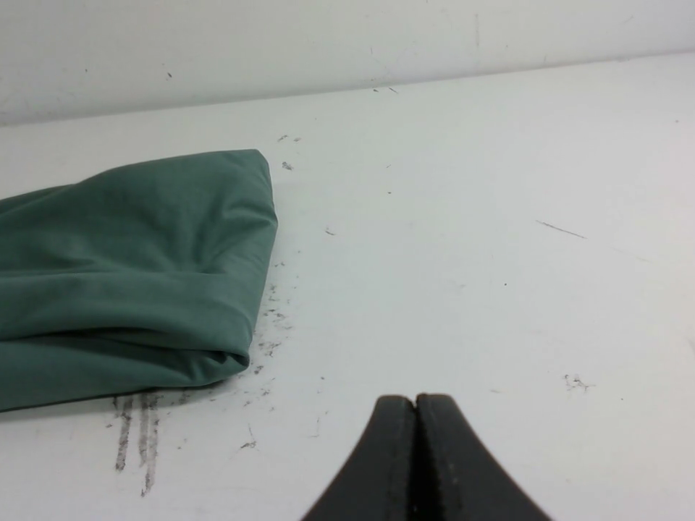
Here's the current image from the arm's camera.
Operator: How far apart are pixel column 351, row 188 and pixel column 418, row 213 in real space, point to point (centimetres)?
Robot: 6.6
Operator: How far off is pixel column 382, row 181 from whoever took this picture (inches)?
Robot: 20.5
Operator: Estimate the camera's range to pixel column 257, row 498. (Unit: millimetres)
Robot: 281
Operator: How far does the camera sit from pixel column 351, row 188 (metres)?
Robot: 0.513
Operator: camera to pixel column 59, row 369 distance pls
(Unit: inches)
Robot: 12.6
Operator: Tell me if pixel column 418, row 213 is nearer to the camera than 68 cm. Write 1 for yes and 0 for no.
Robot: 1
